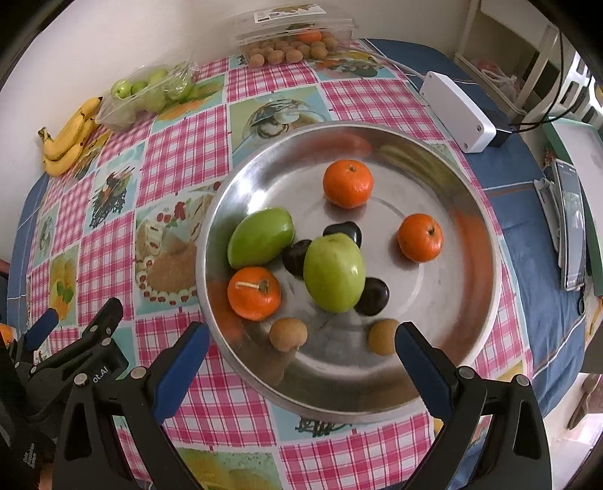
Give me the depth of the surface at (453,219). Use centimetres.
16.7

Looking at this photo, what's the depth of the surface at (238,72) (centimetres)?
27.4

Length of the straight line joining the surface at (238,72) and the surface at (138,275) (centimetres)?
33.4

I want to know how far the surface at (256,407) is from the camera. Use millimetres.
151

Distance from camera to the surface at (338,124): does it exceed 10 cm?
Yes.

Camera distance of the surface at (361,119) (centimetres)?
21.8

